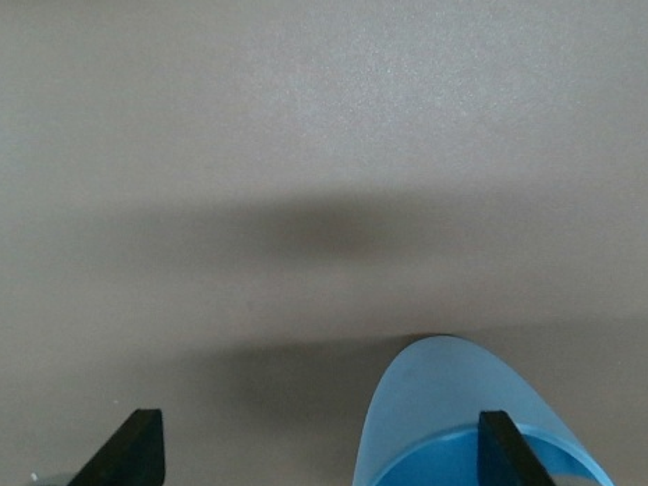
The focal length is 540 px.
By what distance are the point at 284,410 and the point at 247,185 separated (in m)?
0.108

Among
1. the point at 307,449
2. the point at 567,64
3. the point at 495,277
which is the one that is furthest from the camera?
the point at 307,449

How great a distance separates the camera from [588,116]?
22.1cm

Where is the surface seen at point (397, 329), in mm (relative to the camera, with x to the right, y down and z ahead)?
(34, 39, 248)

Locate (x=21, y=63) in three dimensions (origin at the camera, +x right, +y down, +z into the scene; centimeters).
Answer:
(-13.0, -7.8, 23.5)

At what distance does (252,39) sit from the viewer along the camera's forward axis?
226 millimetres

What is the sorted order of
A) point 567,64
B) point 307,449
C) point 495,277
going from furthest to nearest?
point 307,449, point 495,277, point 567,64

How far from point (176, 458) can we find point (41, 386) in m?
0.073

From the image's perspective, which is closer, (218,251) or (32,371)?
(218,251)

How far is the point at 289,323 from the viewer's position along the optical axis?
252 millimetres

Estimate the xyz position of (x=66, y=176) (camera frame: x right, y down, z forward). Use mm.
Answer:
(-114, -30, 245)

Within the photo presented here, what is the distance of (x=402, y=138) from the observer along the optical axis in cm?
22.9

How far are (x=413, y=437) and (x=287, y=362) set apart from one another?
0.321ft

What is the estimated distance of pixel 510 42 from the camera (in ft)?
0.713

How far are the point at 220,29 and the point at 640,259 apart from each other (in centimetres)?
20.9

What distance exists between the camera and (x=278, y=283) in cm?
24.8

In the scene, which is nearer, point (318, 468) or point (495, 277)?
point (495, 277)

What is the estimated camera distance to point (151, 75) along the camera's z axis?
232 mm

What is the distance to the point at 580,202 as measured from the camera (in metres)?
0.229

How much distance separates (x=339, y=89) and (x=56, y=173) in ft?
0.430

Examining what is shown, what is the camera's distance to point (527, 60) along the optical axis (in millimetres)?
218

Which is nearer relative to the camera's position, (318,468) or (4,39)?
(4,39)
